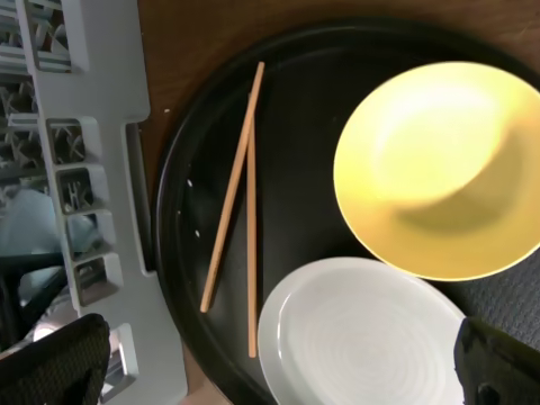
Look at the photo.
(1) Is it a move to the right to line the TCP up with the pale plate @ 359,325?
Options: Yes | No
Solution: Yes
(2) if the hand moves 7 cm straight ahead, does it still fall short of the pale plate @ 359,325
Options: No | Yes
Solution: Yes
